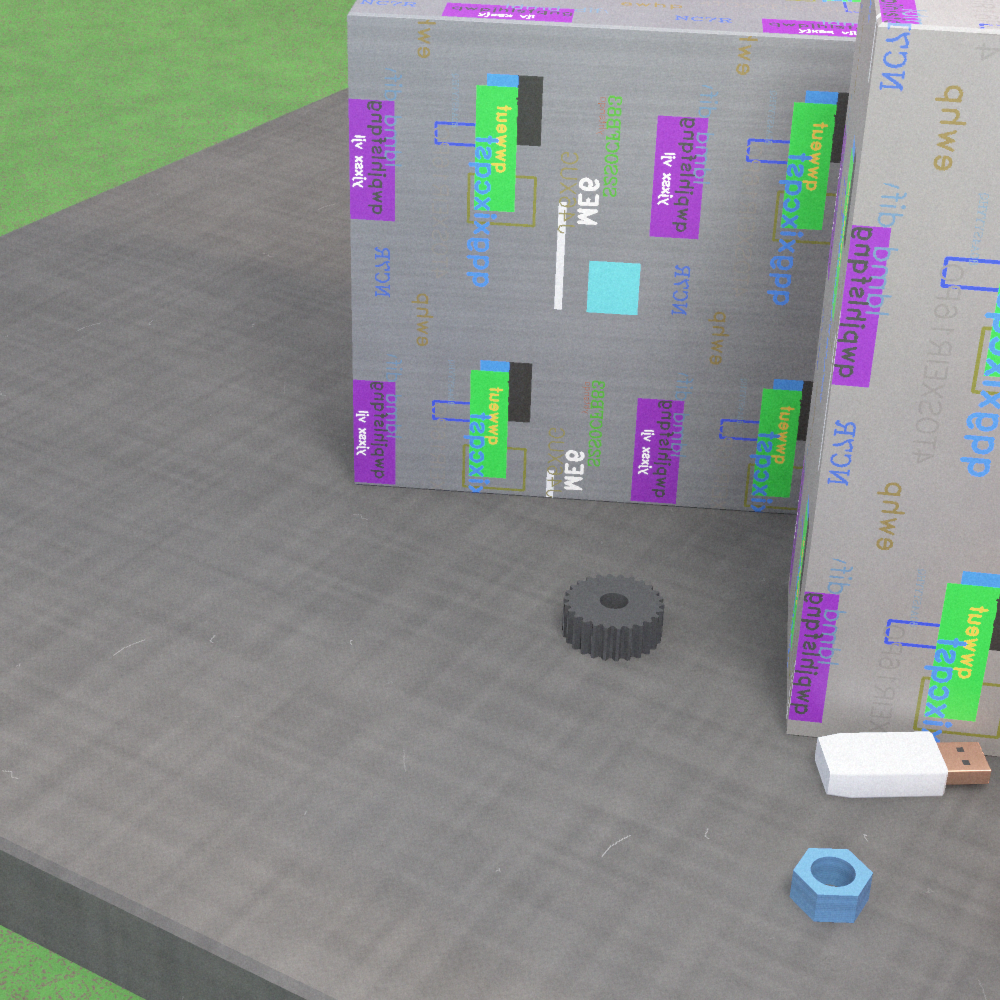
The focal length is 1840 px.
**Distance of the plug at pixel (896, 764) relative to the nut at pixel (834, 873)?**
0.042 meters

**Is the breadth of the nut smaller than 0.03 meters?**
yes

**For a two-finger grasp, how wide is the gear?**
0.028 meters

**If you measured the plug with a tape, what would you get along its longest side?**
0.043 meters

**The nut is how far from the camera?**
0.432 meters

